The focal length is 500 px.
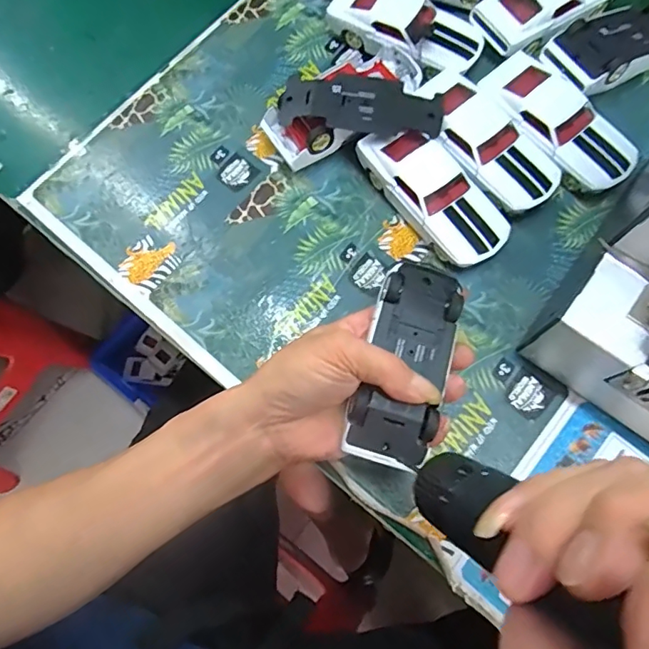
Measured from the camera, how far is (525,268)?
38.0 centimetres

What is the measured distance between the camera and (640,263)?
0.28m

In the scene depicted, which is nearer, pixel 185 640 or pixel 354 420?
pixel 354 420

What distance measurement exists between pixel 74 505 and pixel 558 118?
426 millimetres

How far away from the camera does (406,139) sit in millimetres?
376

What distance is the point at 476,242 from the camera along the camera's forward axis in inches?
14.27

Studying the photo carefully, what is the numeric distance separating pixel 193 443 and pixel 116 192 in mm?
230

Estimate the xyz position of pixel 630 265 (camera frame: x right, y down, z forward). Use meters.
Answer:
(0.175, -0.034, 0.289)

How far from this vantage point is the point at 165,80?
43.8cm

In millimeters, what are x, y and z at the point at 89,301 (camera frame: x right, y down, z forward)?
(-508, -50, 1091)

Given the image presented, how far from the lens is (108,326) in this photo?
3.732 ft

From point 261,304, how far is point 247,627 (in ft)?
0.95

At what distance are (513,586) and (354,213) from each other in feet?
0.99

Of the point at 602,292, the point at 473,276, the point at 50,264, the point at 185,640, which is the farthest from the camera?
the point at 50,264

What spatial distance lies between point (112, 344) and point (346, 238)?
0.85 metres

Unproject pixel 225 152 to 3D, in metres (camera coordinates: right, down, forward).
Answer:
(-0.082, -0.142, 0.416)

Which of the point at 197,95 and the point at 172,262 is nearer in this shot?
the point at 172,262

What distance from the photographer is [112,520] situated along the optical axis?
30.3 centimetres

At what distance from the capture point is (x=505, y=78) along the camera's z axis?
1.290ft

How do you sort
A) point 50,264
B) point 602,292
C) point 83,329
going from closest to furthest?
point 602,292, point 50,264, point 83,329

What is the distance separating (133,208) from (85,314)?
2.609ft

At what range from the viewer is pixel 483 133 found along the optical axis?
1.226ft

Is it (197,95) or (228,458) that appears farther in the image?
(197,95)
